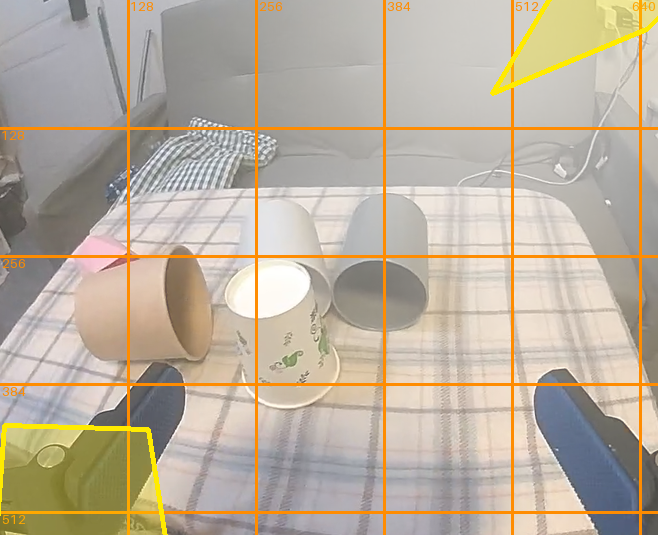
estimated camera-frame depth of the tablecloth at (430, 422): 24.8 centimetres
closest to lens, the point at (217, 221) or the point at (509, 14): the point at (217, 221)
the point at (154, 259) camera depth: 28.1 centimetres
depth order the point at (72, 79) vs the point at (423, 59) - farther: the point at (72, 79)
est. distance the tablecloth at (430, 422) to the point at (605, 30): 106.5 centimetres
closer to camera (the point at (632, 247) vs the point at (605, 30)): the point at (632, 247)
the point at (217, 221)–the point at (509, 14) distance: 78.1 centimetres
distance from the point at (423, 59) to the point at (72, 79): 127.2 centimetres
